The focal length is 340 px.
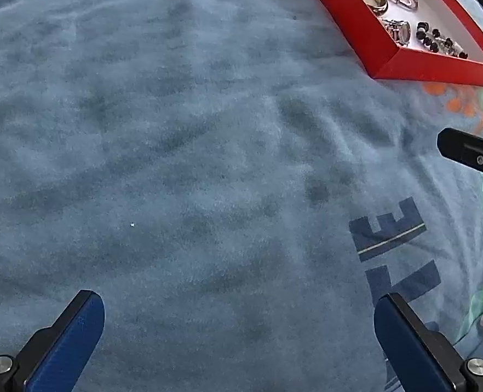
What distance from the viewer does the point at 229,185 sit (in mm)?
178

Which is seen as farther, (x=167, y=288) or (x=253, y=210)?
(x=253, y=210)

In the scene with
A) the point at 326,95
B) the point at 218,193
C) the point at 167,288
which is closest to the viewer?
the point at 167,288

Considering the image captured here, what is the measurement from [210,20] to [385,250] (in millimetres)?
190

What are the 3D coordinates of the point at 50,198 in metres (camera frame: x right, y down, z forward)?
(-0.098, 0.001, 0.153)

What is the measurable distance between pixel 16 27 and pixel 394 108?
0.282 metres

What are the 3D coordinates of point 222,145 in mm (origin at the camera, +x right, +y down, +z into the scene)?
(-10, -27, 185)

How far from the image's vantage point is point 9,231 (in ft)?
0.462

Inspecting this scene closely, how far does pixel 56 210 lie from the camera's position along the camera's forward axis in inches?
5.98

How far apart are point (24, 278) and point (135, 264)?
58mm

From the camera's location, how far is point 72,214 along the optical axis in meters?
0.154

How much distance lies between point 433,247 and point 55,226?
0.227 meters

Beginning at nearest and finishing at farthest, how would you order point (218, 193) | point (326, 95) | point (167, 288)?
point (167, 288)
point (218, 193)
point (326, 95)

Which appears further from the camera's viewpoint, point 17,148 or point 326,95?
point 326,95

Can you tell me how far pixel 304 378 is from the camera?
15.4 centimetres

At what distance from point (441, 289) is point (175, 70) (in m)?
0.224

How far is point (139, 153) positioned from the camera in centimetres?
17.3

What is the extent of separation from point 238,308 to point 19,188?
0.129 m

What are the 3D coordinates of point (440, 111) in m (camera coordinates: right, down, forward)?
(0.169, -0.072, 0.245)

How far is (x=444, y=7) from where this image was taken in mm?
321

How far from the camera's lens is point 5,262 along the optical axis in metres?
0.135

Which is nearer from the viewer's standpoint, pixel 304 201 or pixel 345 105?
pixel 304 201

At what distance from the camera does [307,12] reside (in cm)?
23.9
